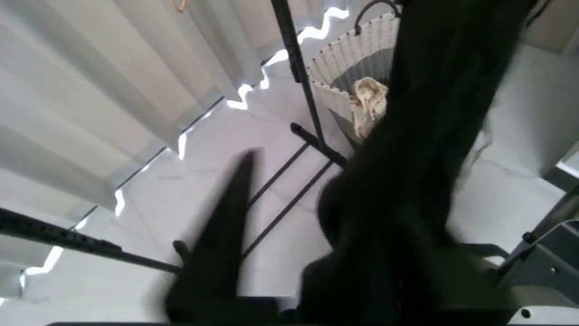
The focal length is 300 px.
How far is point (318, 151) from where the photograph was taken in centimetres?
126.8

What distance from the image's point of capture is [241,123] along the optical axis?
1.45m

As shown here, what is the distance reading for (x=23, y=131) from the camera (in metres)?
1.02

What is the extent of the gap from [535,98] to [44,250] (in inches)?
86.41

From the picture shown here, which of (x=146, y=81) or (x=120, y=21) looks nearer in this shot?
(x=120, y=21)

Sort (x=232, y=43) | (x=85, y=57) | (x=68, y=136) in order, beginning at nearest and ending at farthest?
1. (x=85, y=57)
2. (x=68, y=136)
3. (x=232, y=43)

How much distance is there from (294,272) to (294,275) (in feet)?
0.04

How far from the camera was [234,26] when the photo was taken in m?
1.26

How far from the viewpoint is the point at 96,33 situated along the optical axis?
0.99m

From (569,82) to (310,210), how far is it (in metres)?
1.13

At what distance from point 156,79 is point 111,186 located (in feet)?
1.87

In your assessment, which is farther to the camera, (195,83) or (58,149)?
(195,83)

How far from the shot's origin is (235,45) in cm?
133.5

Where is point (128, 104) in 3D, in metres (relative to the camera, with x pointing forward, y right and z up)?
(1.164, -0.639, 0.239)

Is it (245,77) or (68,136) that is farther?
(245,77)

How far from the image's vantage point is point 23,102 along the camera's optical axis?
3.186 feet

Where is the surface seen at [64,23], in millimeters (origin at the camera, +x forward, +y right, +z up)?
(908, -700, 444)

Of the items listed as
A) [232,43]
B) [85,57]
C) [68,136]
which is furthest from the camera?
[232,43]

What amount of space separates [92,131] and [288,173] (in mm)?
826

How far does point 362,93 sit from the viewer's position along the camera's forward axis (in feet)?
2.47

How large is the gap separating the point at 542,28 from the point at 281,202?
129.0 centimetres

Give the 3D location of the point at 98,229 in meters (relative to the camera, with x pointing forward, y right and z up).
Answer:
(1.360, -0.888, -0.306)

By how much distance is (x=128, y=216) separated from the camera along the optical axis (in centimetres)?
135.5
